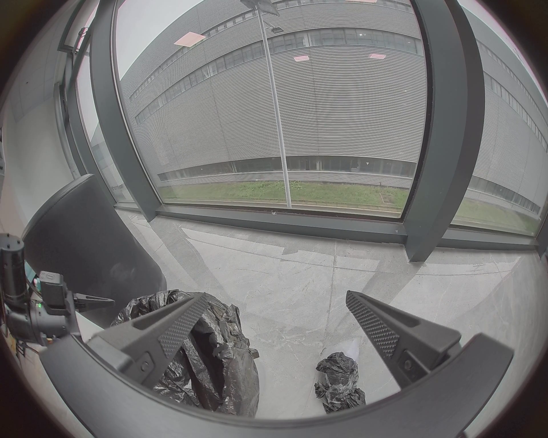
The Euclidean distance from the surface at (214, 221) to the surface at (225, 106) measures 51 cm.
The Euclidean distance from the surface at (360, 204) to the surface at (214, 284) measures 58 cm.
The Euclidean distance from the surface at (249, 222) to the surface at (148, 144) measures 77 cm.
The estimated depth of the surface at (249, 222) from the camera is 62 cm.
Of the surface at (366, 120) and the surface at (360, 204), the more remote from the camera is the surface at (360, 204).
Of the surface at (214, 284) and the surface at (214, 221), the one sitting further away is the surface at (214, 221).
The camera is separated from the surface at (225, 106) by 43 cm.
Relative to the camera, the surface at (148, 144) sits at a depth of 64 cm.
